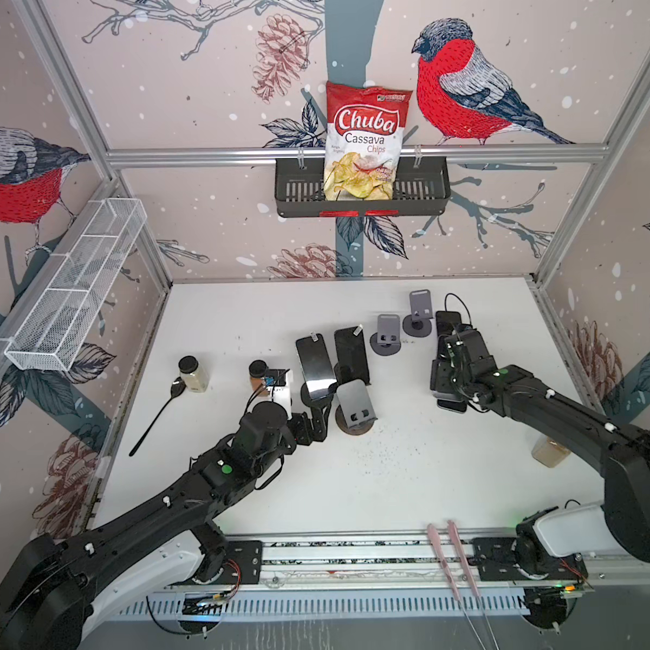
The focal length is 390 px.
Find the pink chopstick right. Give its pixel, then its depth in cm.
(453, 531), 79.5 cm
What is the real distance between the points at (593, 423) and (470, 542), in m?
0.422
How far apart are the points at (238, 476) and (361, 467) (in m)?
0.360
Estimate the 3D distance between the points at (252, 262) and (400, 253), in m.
0.465
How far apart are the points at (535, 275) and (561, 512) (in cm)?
83.8
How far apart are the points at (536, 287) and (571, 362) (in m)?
0.282
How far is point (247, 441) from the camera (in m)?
0.599
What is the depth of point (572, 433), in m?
0.515
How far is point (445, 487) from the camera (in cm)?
83.9
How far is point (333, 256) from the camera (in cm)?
122.6
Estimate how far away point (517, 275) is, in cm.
126.9
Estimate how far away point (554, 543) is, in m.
0.616
